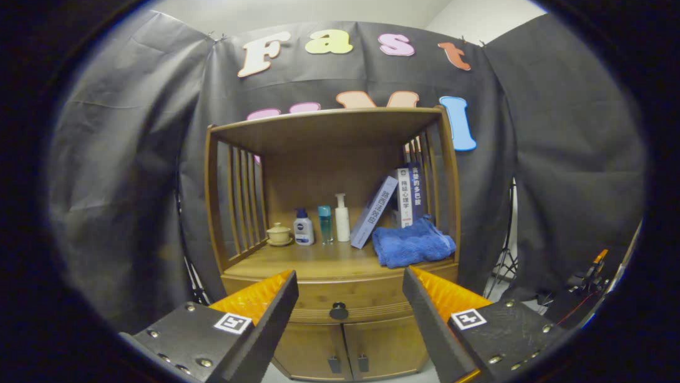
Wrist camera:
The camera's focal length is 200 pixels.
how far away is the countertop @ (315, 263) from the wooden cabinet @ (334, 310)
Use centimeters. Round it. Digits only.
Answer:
15
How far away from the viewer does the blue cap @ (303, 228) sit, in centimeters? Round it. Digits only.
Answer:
65
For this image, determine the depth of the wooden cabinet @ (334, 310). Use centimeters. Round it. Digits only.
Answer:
36
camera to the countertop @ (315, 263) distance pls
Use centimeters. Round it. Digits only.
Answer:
47
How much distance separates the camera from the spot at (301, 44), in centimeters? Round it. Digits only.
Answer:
79
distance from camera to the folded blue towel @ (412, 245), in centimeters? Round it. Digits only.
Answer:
40
